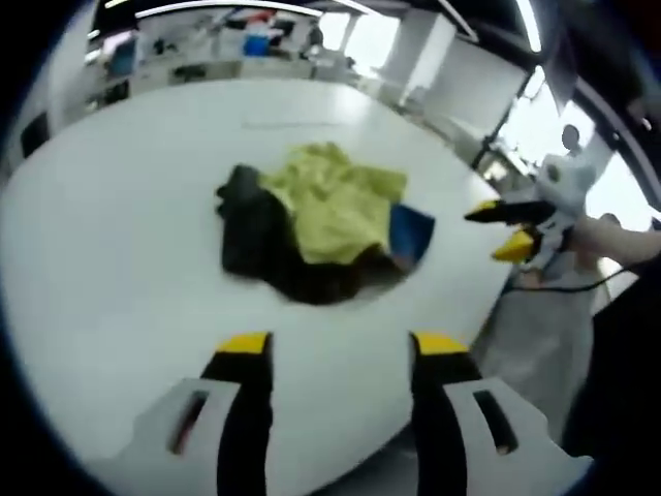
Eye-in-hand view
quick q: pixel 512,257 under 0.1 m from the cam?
no
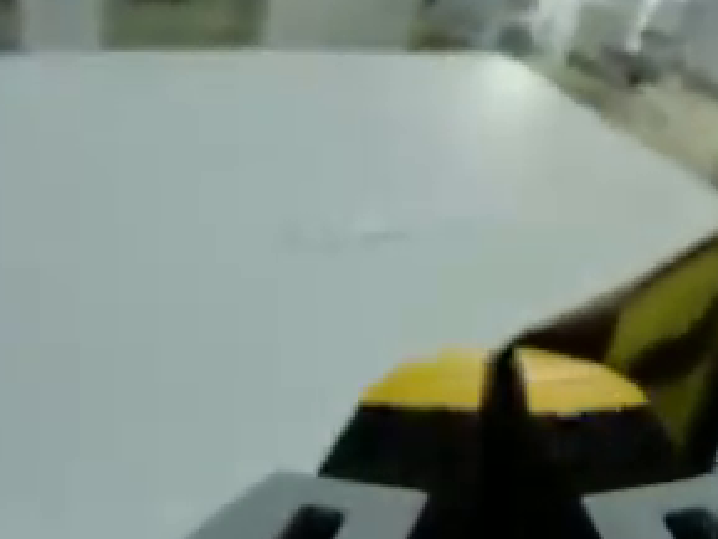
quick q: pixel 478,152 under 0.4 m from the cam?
no
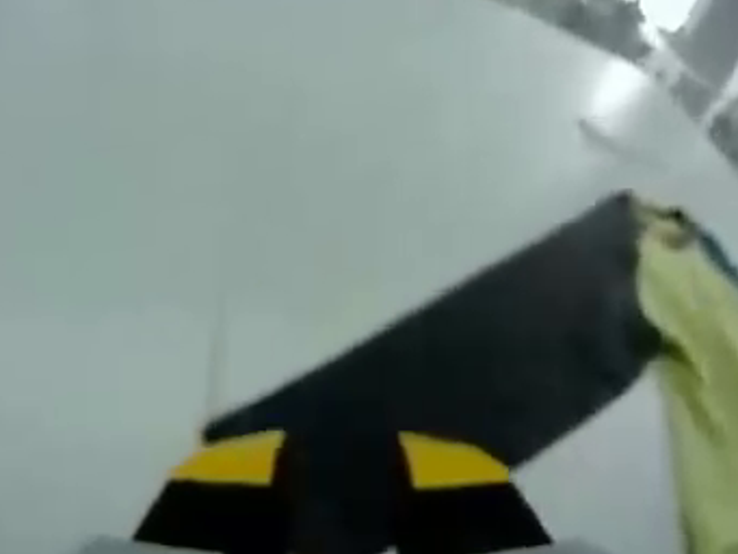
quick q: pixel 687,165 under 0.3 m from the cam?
no
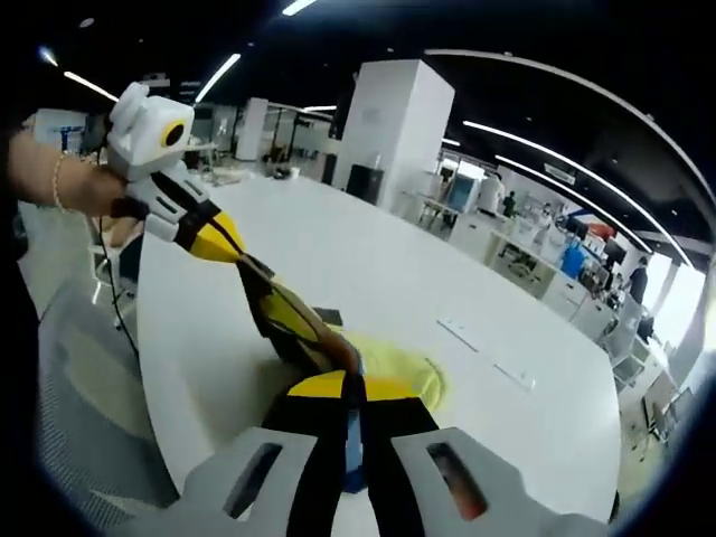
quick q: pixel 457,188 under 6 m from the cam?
yes
